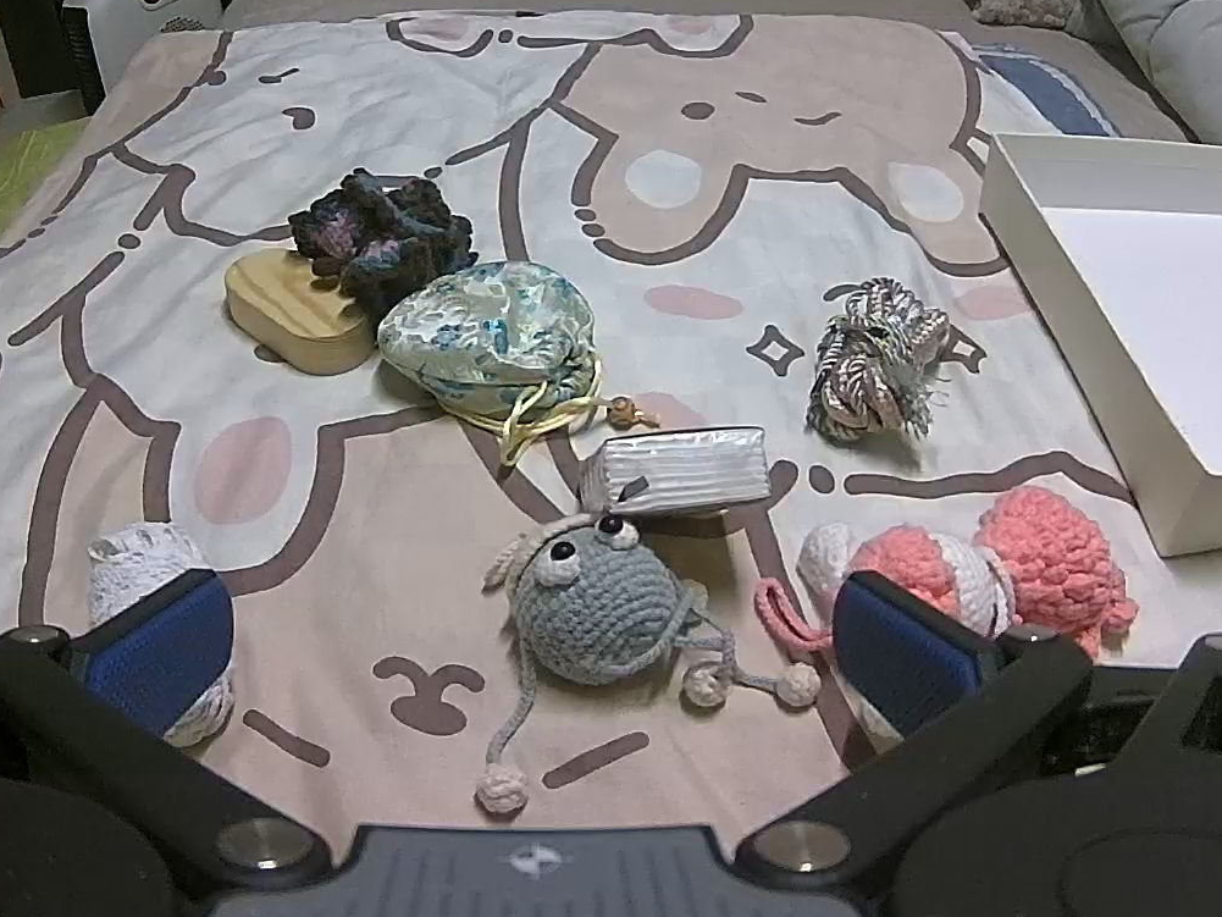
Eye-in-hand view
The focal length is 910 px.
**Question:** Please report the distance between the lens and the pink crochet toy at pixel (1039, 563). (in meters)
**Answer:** Somewhere near 0.271 m.

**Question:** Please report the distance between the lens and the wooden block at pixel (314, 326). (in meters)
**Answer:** Somewhere near 0.411 m.

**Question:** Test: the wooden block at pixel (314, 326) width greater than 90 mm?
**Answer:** No.

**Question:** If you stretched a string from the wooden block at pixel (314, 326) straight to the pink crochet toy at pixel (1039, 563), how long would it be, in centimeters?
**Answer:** About 31.8 cm.

